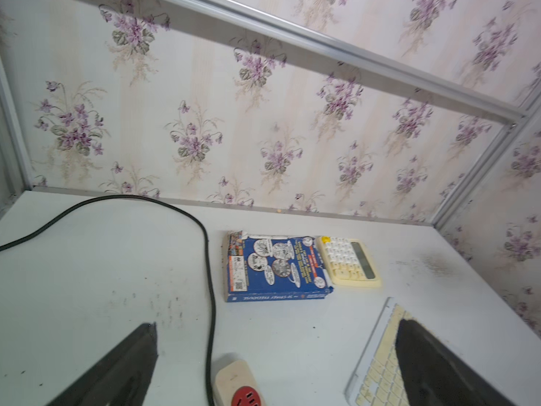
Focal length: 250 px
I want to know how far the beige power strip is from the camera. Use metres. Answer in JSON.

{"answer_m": 0.314}

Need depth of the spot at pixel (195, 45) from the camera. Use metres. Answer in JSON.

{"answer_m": 0.478}

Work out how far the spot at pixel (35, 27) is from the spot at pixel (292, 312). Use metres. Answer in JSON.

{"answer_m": 0.631}

